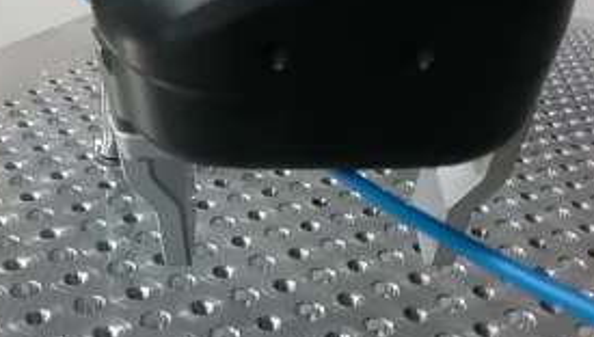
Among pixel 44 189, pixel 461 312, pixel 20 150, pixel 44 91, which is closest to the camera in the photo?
pixel 461 312

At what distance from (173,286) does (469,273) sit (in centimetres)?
9.7

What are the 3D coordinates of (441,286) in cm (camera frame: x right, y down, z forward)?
(4.6, 3.7, 20.9)

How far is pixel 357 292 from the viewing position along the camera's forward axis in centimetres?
20.1

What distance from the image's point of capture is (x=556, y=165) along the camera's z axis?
313mm

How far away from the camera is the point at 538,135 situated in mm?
348

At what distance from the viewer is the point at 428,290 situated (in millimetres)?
206

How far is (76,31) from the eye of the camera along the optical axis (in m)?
0.445

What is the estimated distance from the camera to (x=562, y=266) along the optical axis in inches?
9.01

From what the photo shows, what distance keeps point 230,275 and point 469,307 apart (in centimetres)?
7.4

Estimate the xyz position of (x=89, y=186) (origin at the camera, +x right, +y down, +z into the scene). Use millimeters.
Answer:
(-79, 7, 246)

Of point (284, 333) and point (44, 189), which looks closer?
point (284, 333)

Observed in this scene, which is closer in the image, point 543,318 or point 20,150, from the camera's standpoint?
point 543,318

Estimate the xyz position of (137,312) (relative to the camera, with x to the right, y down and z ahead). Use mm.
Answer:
(-45, 40, 180)

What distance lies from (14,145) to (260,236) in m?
0.120

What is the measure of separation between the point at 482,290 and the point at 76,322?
0.125 m

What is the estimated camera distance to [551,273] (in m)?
0.225

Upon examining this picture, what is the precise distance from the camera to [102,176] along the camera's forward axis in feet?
0.834

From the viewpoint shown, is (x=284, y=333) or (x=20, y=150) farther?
(x=20, y=150)

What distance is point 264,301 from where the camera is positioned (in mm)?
192

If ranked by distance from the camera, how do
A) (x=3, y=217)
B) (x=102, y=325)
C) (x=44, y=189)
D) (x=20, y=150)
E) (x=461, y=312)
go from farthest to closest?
(x=20, y=150) → (x=44, y=189) → (x=3, y=217) → (x=461, y=312) → (x=102, y=325)

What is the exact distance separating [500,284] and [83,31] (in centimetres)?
34.0

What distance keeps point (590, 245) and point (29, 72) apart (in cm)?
29.1
